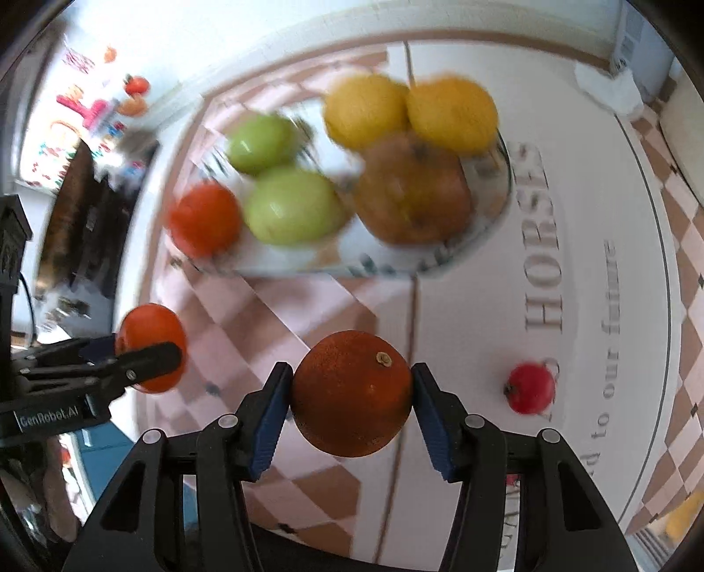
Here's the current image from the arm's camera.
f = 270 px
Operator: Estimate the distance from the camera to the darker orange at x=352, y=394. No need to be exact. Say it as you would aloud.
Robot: Ninety-four millimetres.
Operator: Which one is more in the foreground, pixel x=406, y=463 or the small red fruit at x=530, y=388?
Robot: The small red fruit at x=530, y=388.
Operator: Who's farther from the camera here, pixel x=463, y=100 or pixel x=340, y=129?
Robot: Pixel x=340, y=129.
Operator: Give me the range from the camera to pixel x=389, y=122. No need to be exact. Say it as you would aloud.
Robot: One hundred thirty-nine millimetres.
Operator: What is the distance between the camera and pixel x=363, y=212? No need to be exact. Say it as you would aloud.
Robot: One hundred thirty millimetres.
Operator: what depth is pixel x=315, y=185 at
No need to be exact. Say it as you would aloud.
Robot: One hundred forty-seven millimetres.
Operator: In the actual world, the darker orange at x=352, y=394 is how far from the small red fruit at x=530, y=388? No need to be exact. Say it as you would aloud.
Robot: One hundred three millimetres.
